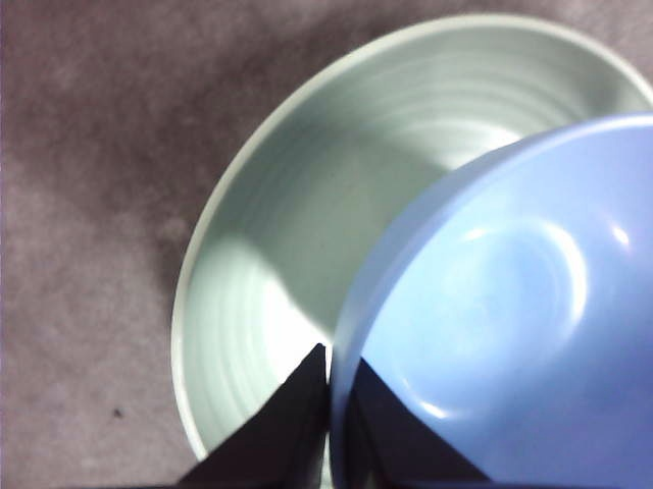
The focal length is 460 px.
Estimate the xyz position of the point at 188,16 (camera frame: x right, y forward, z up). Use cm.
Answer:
(-4.3, 13.6, 6.7)

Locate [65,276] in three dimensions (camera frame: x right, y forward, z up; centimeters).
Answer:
(-8.4, 14.5, -1.0)

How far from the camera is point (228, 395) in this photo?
0.506 feet

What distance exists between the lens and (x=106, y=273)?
14.8cm

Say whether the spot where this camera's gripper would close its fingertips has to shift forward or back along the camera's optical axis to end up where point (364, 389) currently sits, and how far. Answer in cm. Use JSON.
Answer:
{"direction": "back", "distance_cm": 2.9}

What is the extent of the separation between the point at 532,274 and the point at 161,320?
0.130 meters

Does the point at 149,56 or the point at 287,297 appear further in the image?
the point at 287,297

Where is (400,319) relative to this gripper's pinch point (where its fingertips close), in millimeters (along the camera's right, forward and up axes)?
(21, 33, 4)

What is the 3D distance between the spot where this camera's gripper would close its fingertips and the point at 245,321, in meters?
0.044

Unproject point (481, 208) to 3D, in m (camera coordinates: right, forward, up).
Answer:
(0.047, 0.148, 0.012)

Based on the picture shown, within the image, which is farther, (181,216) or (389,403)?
(181,216)

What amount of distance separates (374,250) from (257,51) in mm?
76

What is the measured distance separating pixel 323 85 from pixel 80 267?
94 mm

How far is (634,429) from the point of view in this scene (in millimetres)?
159

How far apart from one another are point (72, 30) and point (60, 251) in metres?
0.064

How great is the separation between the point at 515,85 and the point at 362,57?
5.9cm

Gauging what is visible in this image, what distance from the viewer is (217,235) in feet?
0.436

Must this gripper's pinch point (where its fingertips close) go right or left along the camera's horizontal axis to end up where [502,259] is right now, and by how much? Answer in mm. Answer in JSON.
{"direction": "right", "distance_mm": 58}

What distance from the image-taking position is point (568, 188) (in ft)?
0.461

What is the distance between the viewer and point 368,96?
144mm

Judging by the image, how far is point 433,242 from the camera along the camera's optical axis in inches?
5.91

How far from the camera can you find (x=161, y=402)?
16.4cm

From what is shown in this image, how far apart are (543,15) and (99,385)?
7.94 inches

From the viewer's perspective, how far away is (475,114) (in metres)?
0.159

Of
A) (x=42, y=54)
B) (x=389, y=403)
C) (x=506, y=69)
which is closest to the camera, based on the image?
(x=389, y=403)

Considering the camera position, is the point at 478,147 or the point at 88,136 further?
the point at 478,147

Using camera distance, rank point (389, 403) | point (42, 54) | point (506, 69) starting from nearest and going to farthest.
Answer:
point (389, 403)
point (42, 54)
point (506, 69)
